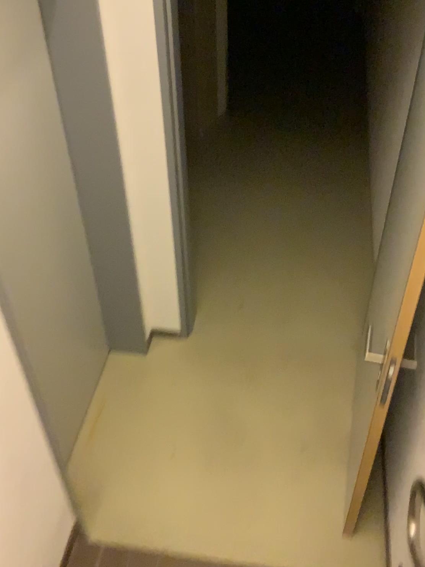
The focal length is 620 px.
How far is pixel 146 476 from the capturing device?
8.82ft

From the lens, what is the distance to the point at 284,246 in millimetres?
3810

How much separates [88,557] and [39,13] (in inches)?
76.7

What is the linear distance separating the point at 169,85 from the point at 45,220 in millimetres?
713

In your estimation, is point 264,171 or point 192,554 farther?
point 264,171

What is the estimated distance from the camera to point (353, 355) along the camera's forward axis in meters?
3.16

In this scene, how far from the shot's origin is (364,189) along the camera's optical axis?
13.9 ft

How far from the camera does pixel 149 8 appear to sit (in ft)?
6.84

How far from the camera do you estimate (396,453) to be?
2278mm

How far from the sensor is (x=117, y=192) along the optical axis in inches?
99.1

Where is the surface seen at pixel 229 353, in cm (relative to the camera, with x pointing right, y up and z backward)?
(9, -36, -321)

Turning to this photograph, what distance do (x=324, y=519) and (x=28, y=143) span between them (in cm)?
186

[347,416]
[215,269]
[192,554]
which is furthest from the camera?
[215,269]

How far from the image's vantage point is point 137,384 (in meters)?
3.07

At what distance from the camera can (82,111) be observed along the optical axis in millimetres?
2271

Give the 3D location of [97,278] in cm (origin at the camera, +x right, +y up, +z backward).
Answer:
(-54, 2, -287)

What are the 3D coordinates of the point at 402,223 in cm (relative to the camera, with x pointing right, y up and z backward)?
(52, 16, -168)

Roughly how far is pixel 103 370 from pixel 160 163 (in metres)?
1.14

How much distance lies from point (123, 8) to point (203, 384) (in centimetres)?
176

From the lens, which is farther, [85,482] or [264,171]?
[264,171]

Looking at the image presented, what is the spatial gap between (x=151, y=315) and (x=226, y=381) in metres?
0.50

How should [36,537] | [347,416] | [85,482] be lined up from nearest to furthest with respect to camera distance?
[36,537] < [85,482] < [347,416]

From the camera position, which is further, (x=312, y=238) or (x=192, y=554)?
(x=312, y=238)
